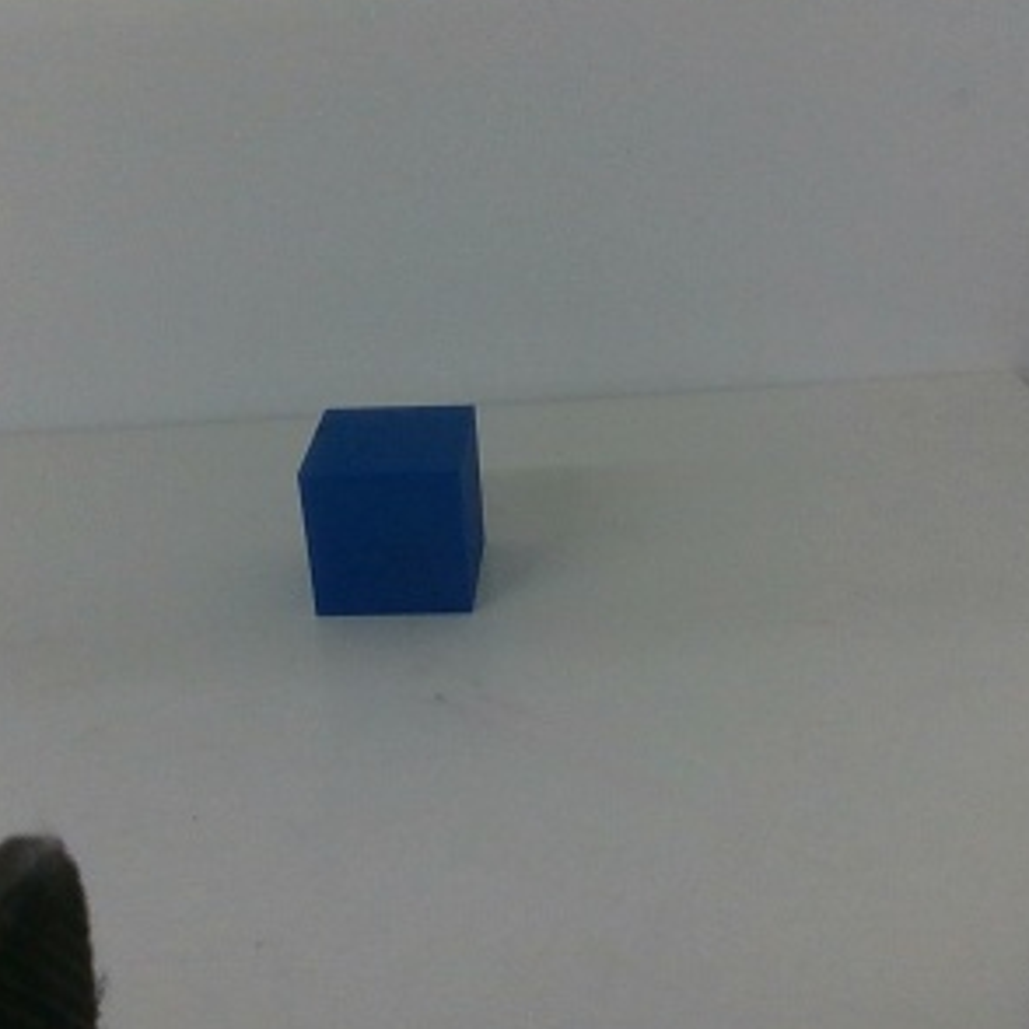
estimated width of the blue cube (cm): 5.4
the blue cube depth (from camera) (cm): 47.4
